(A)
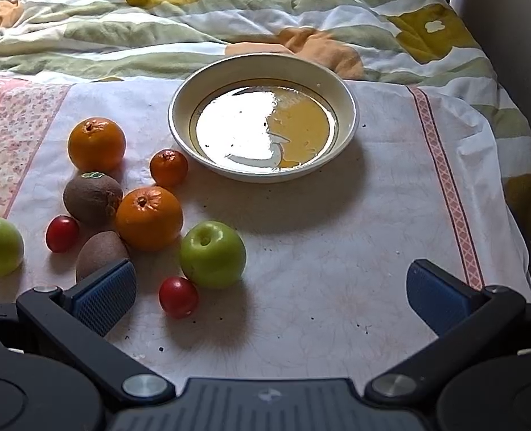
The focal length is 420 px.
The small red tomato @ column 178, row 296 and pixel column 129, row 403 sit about 268 millimetres from each other.
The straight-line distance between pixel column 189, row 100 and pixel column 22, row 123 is 228 millimetres.
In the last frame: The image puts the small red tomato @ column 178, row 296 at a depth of 320 millimetres.
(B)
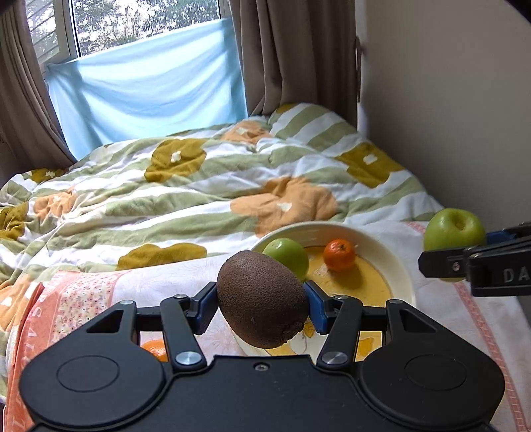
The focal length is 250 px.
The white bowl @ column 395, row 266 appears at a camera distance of 253 millimetres.
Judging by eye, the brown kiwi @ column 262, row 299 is 121 millimetres from the camera.
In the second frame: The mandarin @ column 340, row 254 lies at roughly 268 millimetres from the camera.
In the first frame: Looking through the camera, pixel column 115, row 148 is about 406 millimetres away.
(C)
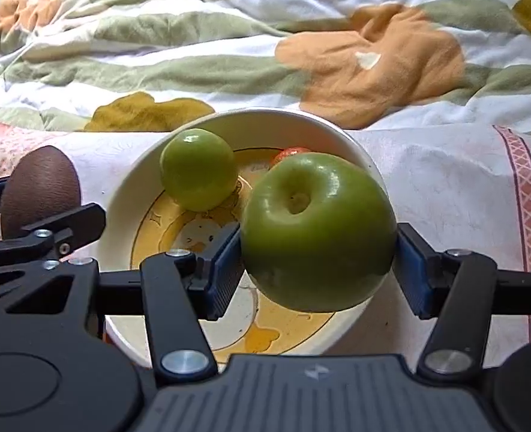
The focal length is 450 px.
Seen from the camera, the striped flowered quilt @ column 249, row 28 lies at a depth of 727 millimetres.
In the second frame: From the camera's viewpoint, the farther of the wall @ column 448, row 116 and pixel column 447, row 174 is pixel column 447, row 174.
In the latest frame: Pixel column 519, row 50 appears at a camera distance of 538 millimetres.
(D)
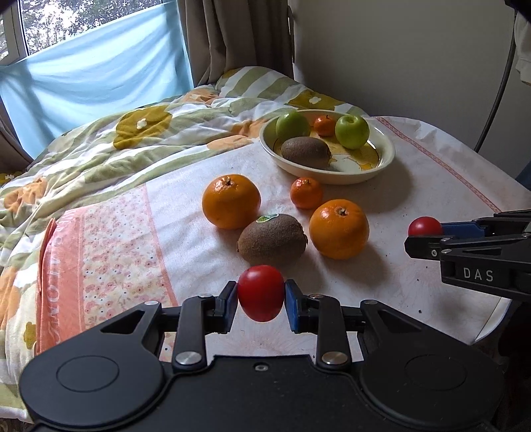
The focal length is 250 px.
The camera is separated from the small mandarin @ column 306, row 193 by 265 millimetres.
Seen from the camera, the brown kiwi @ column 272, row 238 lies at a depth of 213 millimetres.
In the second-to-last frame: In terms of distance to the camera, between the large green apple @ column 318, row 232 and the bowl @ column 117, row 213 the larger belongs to the bowl.
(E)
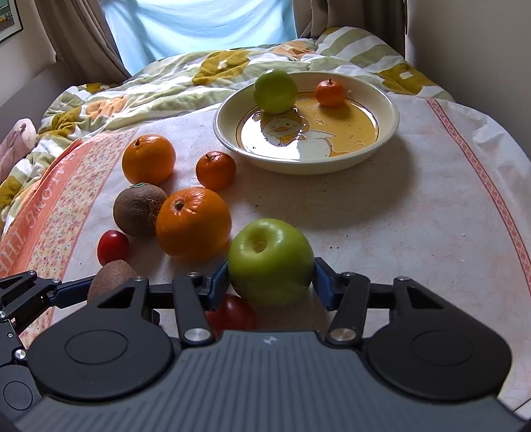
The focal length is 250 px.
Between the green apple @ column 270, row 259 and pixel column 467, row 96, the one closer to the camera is the green apple @ column 270, row 259.
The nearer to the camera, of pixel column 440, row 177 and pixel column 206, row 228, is pixel column 206, row 228.
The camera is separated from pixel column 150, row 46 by 1235 millimetres.
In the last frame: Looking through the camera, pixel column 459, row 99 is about 723 millimetres away.
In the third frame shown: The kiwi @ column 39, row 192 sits 196 millimetres from the camera.
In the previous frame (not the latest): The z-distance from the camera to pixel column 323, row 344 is 69 millimetres.
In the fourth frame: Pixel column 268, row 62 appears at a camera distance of 1239 millimetres.
